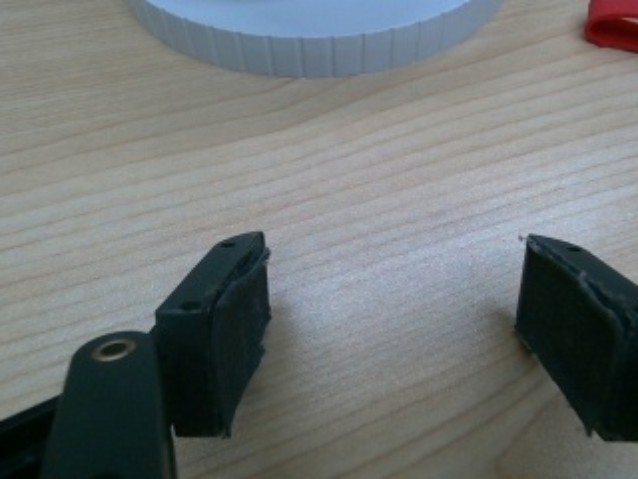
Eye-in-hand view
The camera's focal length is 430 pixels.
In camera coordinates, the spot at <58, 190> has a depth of thirteen centimetres.
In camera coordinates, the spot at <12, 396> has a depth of ten centimetres.
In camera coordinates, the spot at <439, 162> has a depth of thirteen centimetres.
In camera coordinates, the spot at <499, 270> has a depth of eleven centimetres.
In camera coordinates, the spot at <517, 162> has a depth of thirteen centimetres.
